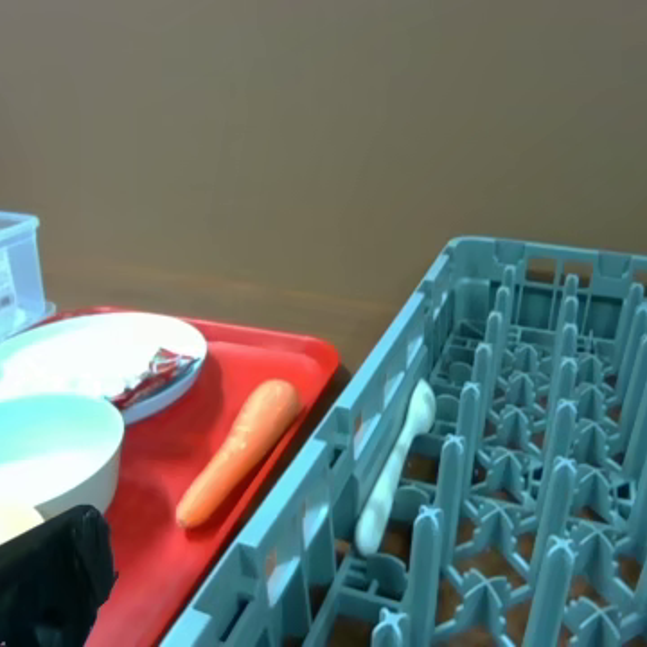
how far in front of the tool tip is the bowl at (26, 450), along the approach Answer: 23.5 centimetres
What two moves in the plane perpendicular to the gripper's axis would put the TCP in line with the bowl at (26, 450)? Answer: left by 23.6 centimetres / down by 16.1 centimetres
